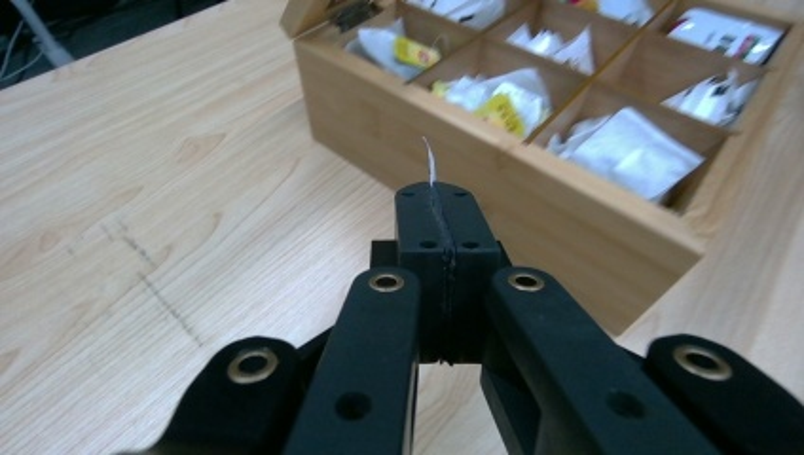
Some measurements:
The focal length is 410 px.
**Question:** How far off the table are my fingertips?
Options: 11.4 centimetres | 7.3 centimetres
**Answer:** 11.4 centimetres

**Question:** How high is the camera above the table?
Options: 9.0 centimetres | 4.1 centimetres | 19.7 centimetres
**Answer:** 19.7 centimetres

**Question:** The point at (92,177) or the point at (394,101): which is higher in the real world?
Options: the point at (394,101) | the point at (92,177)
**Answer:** the point at (394,101)

